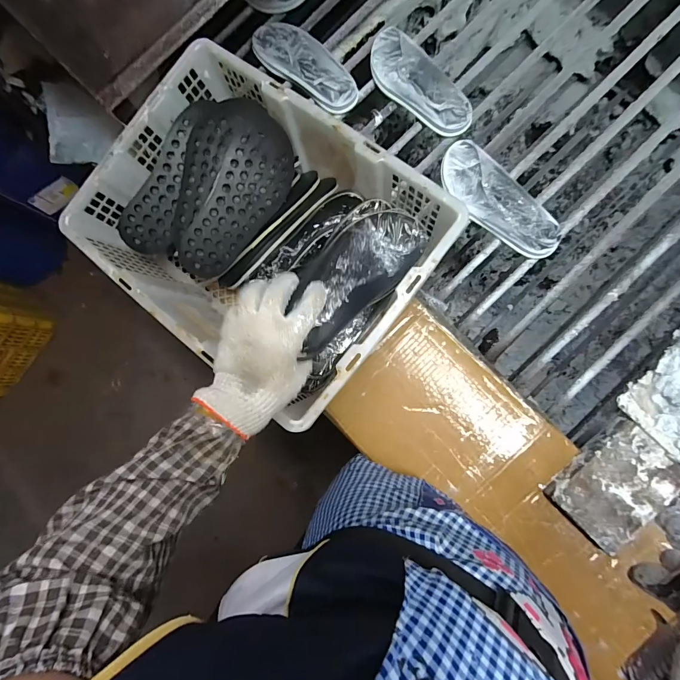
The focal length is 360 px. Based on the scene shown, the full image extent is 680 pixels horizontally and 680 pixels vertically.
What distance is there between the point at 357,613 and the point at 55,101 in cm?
97.9

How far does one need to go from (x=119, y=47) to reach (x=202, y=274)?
1.070ft

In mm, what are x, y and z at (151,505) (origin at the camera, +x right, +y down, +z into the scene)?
(-160, 140, 304)

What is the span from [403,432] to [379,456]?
2.23 inches

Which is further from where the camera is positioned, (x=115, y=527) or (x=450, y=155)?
(x=450, y=155)

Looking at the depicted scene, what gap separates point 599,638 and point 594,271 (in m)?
1.03

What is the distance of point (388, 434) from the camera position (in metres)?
0.59

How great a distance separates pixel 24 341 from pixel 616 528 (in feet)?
6.85

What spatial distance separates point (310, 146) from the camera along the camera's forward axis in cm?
57.0

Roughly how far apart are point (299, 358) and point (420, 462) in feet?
0.99

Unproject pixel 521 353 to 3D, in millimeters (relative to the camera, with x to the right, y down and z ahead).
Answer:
(597, 44, 1177)

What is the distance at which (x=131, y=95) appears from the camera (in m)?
0.55

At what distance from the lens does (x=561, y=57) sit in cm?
99.0

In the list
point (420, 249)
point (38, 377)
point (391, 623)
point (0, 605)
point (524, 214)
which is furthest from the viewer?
point (38, 377)

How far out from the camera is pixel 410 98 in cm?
67.5

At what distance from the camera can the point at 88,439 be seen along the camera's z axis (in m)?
1.94

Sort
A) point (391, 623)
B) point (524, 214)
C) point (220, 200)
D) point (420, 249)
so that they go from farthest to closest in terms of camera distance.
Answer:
point (524, 214) → point (220, 200) → point (420, 249) → point (391, 623)

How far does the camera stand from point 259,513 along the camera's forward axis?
52.05 inches

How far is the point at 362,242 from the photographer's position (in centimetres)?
46.2

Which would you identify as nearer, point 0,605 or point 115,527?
point 0,605

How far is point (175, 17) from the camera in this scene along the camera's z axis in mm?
523

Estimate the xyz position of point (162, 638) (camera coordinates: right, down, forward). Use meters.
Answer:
(-0.071, 0.119, 0.143)
